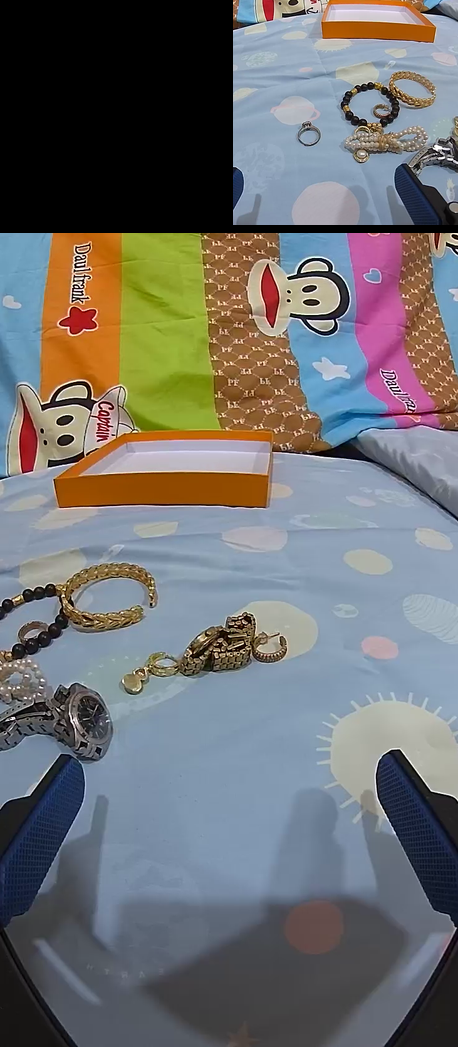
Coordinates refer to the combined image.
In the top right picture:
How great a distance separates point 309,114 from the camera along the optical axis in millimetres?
196

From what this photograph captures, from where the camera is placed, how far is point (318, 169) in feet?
0.499

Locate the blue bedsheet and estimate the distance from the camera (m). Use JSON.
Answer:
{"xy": [259, 80], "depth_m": 0.242}

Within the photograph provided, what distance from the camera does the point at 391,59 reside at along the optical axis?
265mm

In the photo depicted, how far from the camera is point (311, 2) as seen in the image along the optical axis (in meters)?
0.479

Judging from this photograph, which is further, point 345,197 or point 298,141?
point 298,141

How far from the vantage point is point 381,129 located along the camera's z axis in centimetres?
17.3

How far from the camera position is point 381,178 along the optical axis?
0.146m

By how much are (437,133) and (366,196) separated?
92mm

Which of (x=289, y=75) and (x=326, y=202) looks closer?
(x=326, y=202)

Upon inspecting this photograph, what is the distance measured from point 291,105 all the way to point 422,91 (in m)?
0.148

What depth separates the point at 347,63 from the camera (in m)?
0.266

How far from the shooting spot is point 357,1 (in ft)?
1.511

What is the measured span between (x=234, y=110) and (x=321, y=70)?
0.120 meters

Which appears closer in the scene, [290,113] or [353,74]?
[290,113]

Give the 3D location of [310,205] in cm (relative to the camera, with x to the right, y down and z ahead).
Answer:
(-2.3, 6.6, 13.0)

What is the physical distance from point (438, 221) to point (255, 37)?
0.408m

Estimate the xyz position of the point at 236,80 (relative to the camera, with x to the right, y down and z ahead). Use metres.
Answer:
(-0.148, -0.044, 0.244)

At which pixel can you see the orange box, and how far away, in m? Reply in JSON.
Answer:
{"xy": [378, 33], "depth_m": 0.324}

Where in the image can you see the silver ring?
(308, 134)
